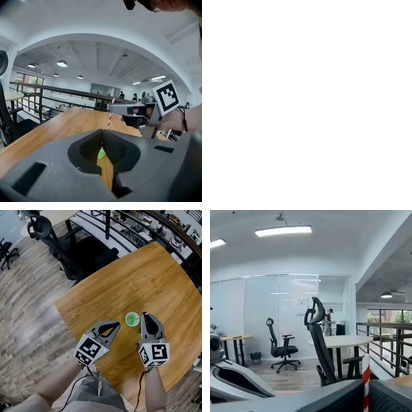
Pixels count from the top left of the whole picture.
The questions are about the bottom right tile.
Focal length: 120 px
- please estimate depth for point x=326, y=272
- From where the picture was taken, point x=326, y=272 is about 3.59 m away.
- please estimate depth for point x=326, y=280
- From where the picture was taken, point x=326, y=280 is about 3.86 m away.
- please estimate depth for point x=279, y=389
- From where the picture was taken, point x=279, y=389 is about 2.02 m away.
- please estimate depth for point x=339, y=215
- From where the picture was taken, point x=339, y=215 is about 2.63 m away.
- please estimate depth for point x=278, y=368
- From where the picture was taken, point x=278, y=368 is about 3.02 m away.
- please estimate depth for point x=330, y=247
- From where the picture was taken, point x=330, y=247 is about 3.65 m away.
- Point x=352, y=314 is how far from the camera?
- Point x=352, y=314 has a depth from the camera of 3.34 m.
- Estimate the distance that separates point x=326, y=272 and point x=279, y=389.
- The segment joining point x=326, y=272 and point x=279, y=389 has a length of 3.10 m.
